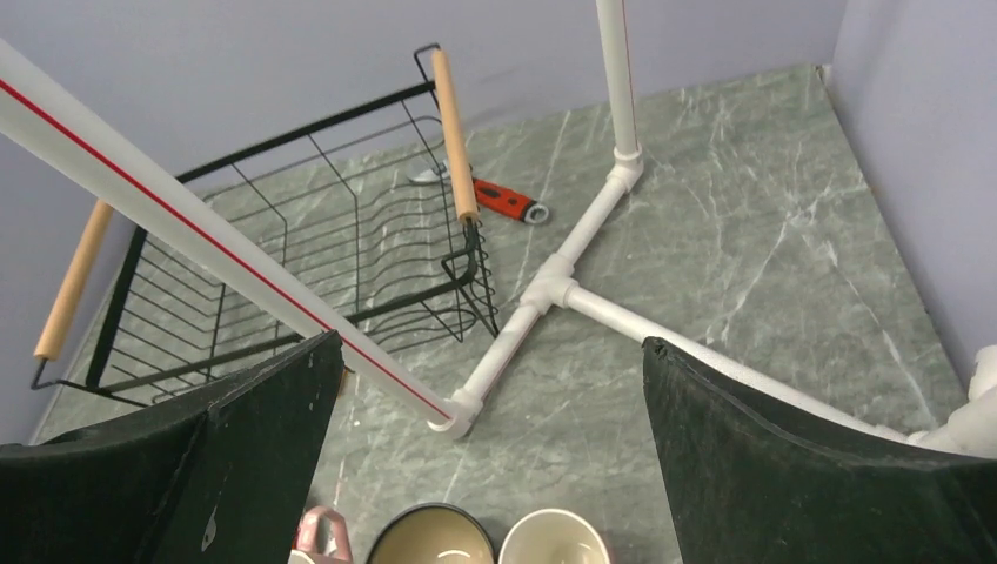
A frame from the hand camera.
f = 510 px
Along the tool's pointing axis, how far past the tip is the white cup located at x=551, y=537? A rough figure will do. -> 2cm
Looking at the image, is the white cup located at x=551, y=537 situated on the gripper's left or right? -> right
